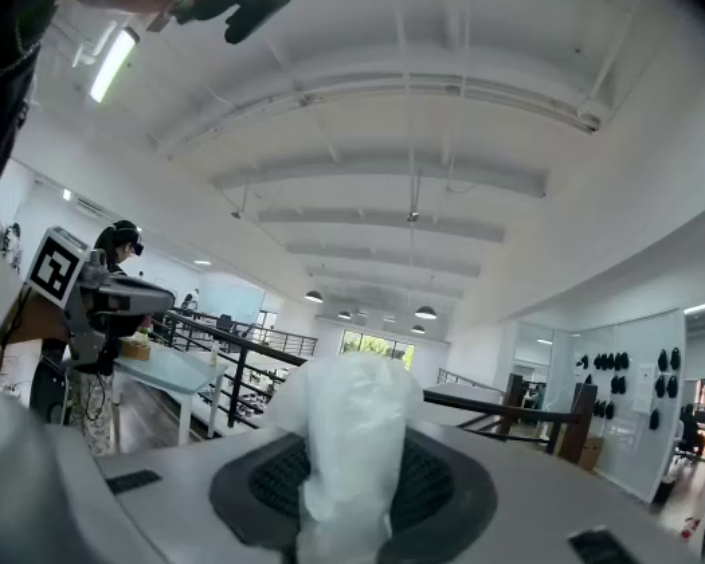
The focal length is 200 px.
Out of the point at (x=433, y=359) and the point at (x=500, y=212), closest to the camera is the point at (x=500, y=212).
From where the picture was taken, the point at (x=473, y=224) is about 337 cm away.
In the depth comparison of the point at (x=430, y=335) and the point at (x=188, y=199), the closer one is the point at (x=188, y=199).
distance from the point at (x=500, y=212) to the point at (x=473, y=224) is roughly 61 cm
